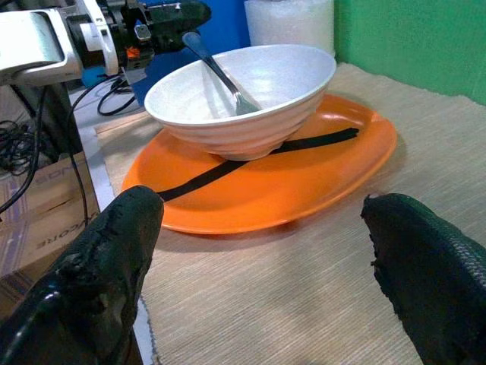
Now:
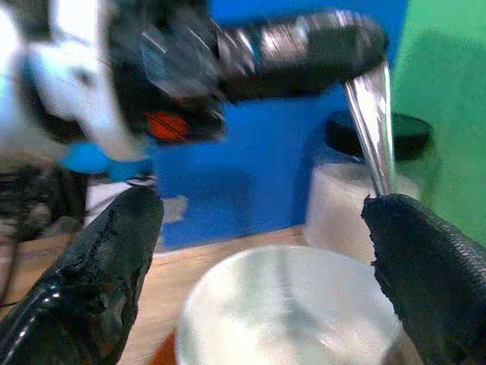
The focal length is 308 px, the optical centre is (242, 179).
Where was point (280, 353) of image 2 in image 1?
[224, 111]
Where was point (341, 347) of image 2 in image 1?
[265, 93]
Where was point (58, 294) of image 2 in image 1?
on the gripper
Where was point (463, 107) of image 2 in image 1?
out of view
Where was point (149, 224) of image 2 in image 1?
on the gripper
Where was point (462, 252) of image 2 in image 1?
on the gripper
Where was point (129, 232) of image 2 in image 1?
on the gripper
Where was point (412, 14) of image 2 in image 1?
out of view
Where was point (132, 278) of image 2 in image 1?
on the gripper
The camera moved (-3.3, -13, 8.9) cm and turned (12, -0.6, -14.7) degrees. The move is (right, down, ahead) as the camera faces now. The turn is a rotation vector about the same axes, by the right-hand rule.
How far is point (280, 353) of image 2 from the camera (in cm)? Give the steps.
Match in image 1: (224, 111)
Lens distortion: small
With the camera's turn undone = (224, 111) rotated by (-12, 0.6, 14.7) degrees = (237, 174)
Shift in y = 174 - 353 = -179 px
Pixels from centre = 174 - 179 = -5 px
Depth = (focal length * move down - pixels from centre * move ahead) / shift = (308 * (-13) - (-5) * 8.9) / (-179) = (-4004 - (-44.5)) / (-179) = -3959.5 / (-179) = 22.1 cm
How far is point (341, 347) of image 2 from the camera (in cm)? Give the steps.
Match in image 1: (265, 93)
Lens distortion: small
With the camera's turn undone = (265, 93) rotated by (-12, 0.6, 14.7) degrees = (280, 168)
Shift in y = 168 - 347 = -179 px
Pixels from centre = 168 - 179 = -11 px
Depth = (focal length * move down - pixels from centre * move ahead) / shift = (308 * (-13) - (-11) * 8.9) / (-179) = (-4004 - (-97.9)) / (-179) = -3906.1 / (-179) = 21.8 cm
